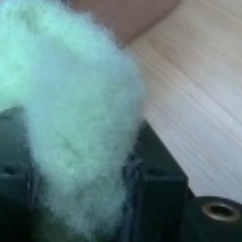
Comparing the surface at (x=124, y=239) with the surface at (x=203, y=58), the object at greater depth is the surface at (x=203, y=58).
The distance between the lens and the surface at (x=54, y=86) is three inches.
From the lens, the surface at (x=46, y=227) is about three inches away.
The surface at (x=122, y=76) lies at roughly three inches from the camera.
